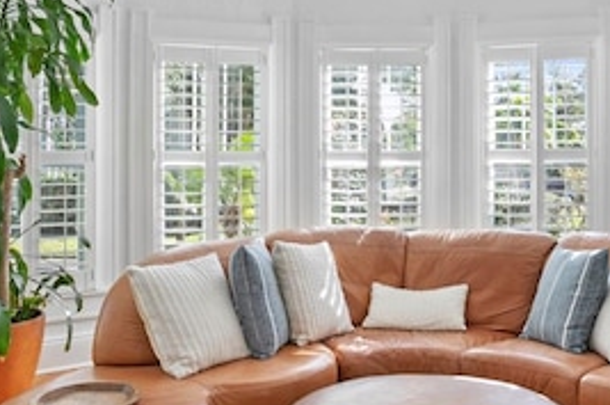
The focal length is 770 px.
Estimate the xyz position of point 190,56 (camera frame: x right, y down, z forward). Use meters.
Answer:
(-0.72, -0.95, 5.04)

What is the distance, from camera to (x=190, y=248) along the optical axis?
150 inches

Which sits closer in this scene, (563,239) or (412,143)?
(563,239)

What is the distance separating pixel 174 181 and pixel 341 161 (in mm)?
1083

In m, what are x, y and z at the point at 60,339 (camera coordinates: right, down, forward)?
(-1.42, 0.80, 4.82)

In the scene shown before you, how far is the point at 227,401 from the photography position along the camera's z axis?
303cm

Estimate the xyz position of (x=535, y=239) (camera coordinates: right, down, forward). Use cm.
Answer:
(121, 19, 394)

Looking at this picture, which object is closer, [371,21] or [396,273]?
[396,273]

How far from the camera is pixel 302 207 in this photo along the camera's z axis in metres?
5.14

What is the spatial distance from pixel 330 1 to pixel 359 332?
2.37m

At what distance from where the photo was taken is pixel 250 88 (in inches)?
202

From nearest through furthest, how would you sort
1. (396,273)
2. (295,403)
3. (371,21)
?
1. (295,403)
2. (396,273)
3. (371,21)

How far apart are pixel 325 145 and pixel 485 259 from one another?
159 cm

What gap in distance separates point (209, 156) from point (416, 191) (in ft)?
4.52

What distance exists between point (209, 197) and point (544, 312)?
239 cm

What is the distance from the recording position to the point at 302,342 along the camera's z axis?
362 cm

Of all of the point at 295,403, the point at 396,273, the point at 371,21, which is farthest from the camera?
the point at 371,21

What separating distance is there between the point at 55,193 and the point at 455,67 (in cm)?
260

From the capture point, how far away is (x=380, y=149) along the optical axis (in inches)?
202

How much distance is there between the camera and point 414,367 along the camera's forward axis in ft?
11.4

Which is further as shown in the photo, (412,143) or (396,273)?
(412,143)

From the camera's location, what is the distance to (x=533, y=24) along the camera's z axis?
15.8 ft

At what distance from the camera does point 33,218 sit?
4714mm
